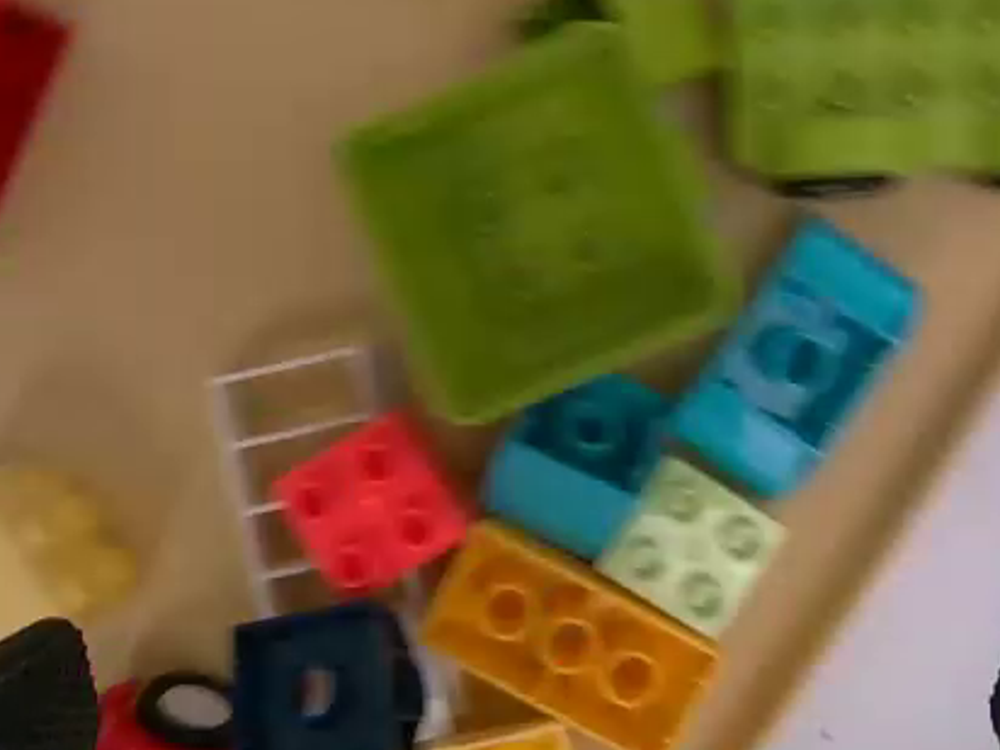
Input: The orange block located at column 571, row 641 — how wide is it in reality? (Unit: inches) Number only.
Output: 1.4
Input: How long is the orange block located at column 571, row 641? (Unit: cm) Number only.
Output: 6.4
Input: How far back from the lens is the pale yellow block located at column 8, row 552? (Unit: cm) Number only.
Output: 21.5
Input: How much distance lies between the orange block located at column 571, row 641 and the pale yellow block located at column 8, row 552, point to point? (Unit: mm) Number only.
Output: 131
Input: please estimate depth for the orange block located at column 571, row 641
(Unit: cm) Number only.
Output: 22.0
